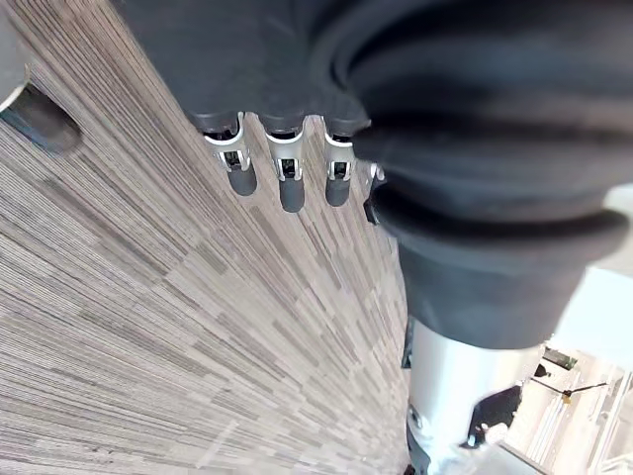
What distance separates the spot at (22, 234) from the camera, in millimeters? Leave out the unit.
458
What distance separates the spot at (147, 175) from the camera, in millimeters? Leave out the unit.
559
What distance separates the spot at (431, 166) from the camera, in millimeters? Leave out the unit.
62
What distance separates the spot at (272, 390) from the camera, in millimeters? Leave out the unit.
1124
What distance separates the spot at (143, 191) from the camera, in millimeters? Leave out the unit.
563
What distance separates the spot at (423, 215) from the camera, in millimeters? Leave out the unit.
70
